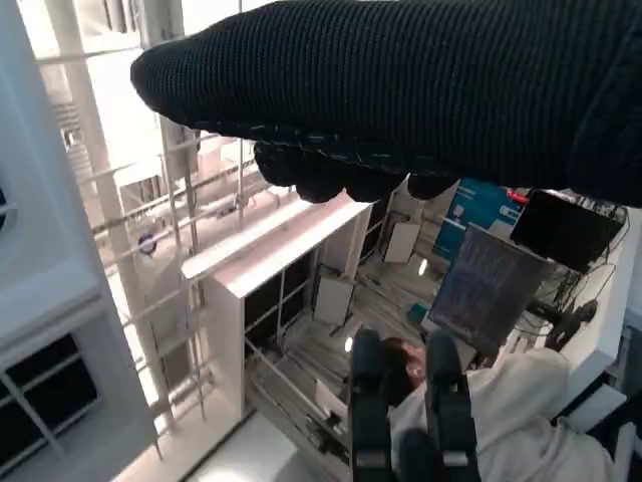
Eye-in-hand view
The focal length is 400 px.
(1) Between the glove located at 401,90 and the surface at 421,19, how far is it? No need to be exact. Answer in a sentence.
Solution: I get 1 cm.
(2) In terms of distance from the camera, does the surface at 387,122 exceed the surface at 517,418?
Solution: no
(3) How far is the glove located at 401,90 from where the picture was taken? No need to be exact. Tell me briefly.
Solution: Roughly 6 cm from the viewpoint.
(4) i need the depth for the surface at 509,441
No need to be exact. Tell me briefly.
Solution: Looks like 70 cm.
